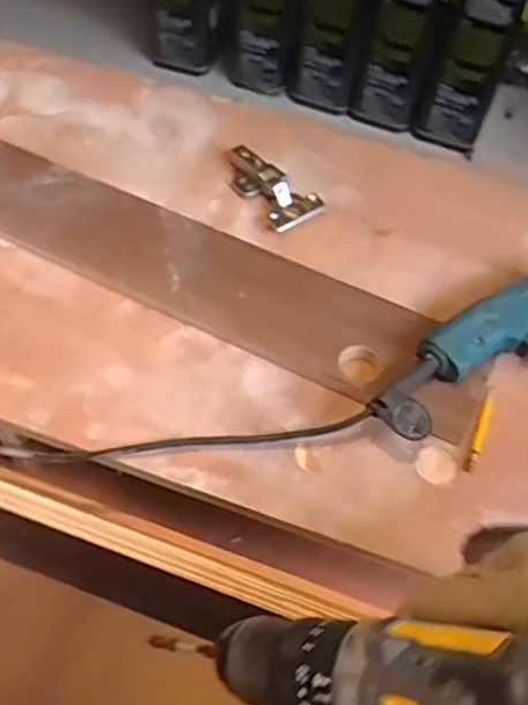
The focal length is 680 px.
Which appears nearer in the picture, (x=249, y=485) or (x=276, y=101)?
(x=249, y=485)

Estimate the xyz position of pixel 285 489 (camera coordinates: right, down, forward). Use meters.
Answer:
(0.017, 0.109, 0.535)

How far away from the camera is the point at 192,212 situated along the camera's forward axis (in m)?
0.694

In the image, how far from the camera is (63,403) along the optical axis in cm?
57.1

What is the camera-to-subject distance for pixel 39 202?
2.203 feet

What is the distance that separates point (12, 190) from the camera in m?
0.686

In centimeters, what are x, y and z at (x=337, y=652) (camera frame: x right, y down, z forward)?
(3.1, 12.5, 27.8)

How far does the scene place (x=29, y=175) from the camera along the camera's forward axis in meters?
0.695

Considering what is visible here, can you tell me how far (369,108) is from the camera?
3.178 feet

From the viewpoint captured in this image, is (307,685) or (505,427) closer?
(307,685)

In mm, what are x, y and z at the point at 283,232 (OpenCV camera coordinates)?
(19, -119, 687)

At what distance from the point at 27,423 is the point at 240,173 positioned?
0.347 metres

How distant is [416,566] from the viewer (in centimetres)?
50.4

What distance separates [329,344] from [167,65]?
0.672m

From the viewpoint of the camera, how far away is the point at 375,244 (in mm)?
698

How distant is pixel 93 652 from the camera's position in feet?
1.761

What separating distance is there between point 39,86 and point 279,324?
41.0 cm

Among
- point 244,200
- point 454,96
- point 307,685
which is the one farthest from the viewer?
point 454,96

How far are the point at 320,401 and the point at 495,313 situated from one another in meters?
0.161

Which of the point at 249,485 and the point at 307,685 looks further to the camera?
the point at 249,485

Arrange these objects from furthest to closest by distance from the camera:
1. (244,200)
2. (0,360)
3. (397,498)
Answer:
(244,200) > (0,360) > (397,498)

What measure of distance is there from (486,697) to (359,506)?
29.5cm

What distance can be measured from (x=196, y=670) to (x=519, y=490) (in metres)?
0.303
